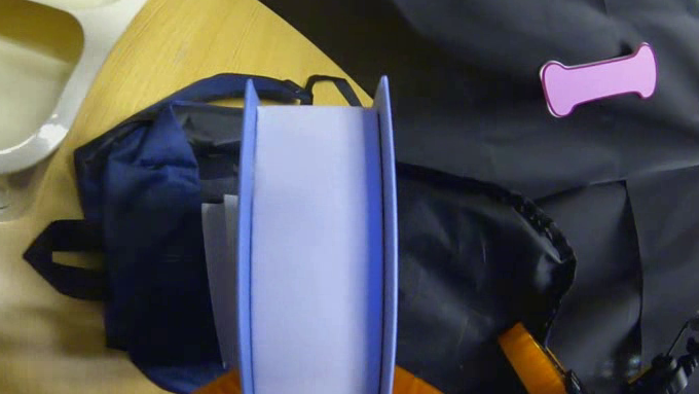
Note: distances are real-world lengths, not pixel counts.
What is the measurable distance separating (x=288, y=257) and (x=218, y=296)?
0.20 metres

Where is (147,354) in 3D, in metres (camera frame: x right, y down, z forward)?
(-0.150, 0.133, 0.184)

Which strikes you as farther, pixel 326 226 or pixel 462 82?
pixel 462 82

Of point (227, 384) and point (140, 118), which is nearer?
point (227, 384)

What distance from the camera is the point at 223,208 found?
0.27 metres

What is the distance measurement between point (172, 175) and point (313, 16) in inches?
15.35

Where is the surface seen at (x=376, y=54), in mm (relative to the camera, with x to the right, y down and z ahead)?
(53, -284, 520)

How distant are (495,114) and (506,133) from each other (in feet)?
0.20

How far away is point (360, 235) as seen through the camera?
0.09m

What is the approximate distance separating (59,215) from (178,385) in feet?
0.59

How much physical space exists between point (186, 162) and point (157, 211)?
1.99 inches

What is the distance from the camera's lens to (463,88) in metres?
0.56

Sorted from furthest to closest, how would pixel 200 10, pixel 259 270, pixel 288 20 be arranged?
1. pixel 288 20
2. pixel 200 10
3. pixel 259 270

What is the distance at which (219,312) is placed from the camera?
0.809 ft

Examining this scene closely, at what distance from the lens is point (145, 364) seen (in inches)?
7.14

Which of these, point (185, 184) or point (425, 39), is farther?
point (425, 39)

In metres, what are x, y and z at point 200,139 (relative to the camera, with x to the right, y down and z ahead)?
(-0.118, -0.055, 0.241)

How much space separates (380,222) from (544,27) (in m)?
0.55

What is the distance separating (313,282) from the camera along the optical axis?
0.09m

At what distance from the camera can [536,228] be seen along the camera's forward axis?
0.697 feet

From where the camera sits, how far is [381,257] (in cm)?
9.0

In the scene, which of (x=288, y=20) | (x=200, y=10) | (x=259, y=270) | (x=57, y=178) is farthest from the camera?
(x=288, y=20)

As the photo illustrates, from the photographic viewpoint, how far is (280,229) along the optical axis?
8.9 cm
